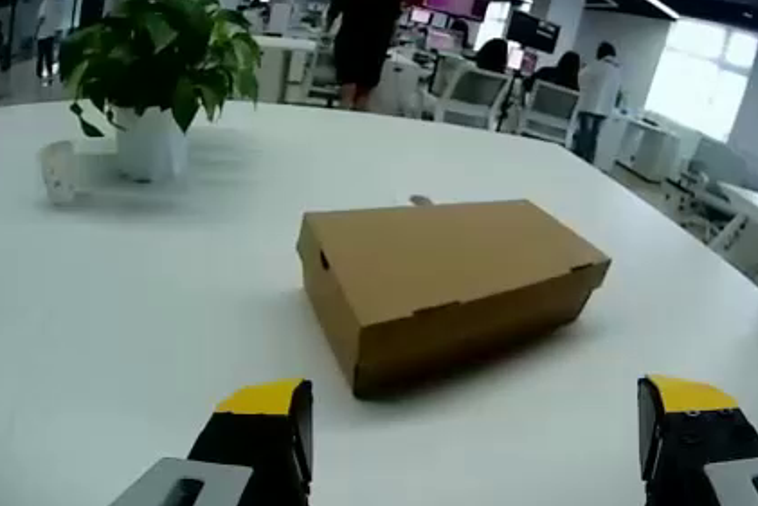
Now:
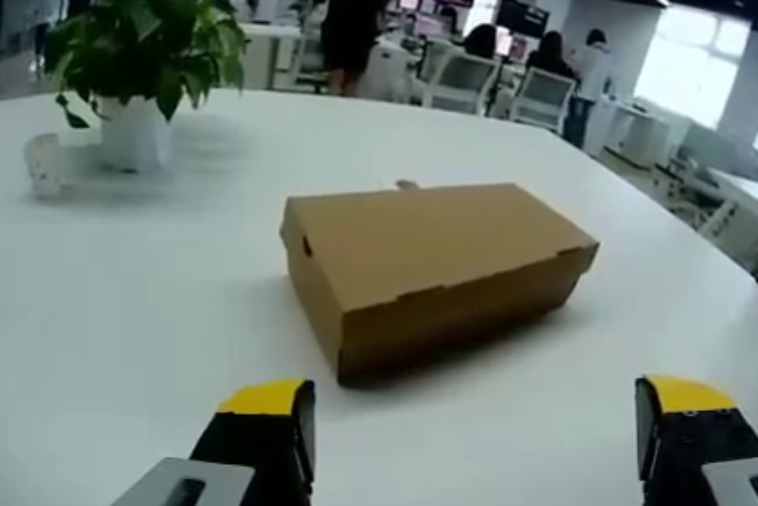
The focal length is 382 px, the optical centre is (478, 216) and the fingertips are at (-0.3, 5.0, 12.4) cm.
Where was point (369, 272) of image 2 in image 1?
[386, 287]
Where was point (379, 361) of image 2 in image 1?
[394, 374]
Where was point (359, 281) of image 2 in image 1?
[376, 296]
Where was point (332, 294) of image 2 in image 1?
[349, 308]
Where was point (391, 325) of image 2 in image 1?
[408, 340]
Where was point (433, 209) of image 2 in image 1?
[446, 225]
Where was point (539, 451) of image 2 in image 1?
[548, 462]
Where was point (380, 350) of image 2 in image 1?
[397, 364]
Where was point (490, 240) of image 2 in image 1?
[504, 256]
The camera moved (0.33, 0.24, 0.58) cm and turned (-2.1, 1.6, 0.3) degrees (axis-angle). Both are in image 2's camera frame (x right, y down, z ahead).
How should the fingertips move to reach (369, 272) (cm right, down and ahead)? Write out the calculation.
In image 1: (386, 287)
Lens distortion: small
Without the rotation = (386, 287) rotated by (2.1, -1.6, -0.3) degrees = (376, 274)
Parallax in x = 376 - 369 = 7 px, too small to triangulate
Depth by eye ≈ 26.8 cm
Right of the camera ≈ -8.0 cm
Down from the camera ≈ 4.1 cm
From the fingertips = (right, down, depth) - fingertips = (-8.0, 4.1, 26.8) - (-0.3, 5.0, 12.4) = (-7.7, -0.9, 14.4) cm
Between the fingers? no
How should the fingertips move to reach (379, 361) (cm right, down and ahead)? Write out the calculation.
In image 1: (394, 374)
Lens distortion: small
Without the rotation = (394, 374) rotated by (2.1, -1.6, -0.3) degrees = (385, 359)
Parallax in x = 385 - 379 = 6 px, too small to triangulate
Depth by eye ≈ 28.3 cm
Right of the camera ≈ -8.0 cm
Down from the camera ≈ 11.6 cm
From the fingertips = (right, down, depth) - fingertips = (-8.0, 11.6, 28.3) - (-0.3, 5.0, 12.4) = (-7.7, 6.6, 15.9) cm
Between the fingers? no
